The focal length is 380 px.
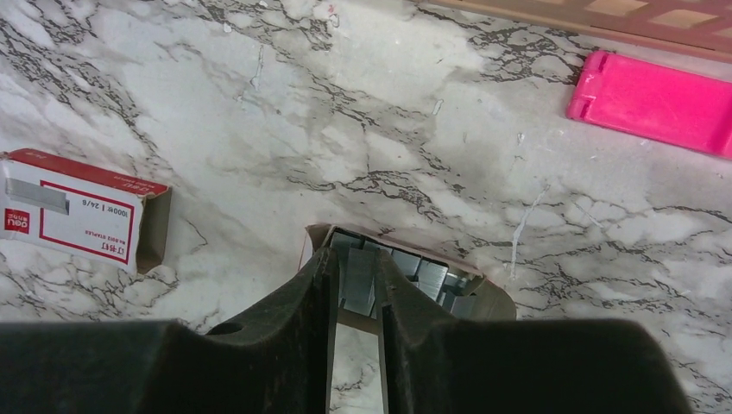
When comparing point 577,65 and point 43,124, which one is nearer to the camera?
point 577,65

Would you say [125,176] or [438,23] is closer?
[438,23]

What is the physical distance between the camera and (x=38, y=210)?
159 mm

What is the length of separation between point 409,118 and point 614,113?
0.250ft

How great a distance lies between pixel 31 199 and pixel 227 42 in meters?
0.108

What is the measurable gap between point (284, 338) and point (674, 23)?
0.474 feet

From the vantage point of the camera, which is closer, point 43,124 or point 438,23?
point 438,23

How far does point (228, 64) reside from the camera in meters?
0.152

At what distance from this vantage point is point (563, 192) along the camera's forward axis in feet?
0.506

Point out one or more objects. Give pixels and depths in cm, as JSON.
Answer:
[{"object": "flat bright-pink bar", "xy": [657, 103], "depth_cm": 13.6}]

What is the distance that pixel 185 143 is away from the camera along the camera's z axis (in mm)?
162

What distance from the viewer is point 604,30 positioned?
5.23 inches

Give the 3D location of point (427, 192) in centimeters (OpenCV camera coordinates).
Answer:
(2.5, -0.7, 15.9)

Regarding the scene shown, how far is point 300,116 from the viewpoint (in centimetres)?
15.5

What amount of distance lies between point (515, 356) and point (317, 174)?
5.37 inches

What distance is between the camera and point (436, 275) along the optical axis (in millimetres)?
160

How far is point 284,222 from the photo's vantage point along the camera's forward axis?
0.551 feet

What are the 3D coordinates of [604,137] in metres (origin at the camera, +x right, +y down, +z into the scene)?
(0.094, -0.029, 0.148)
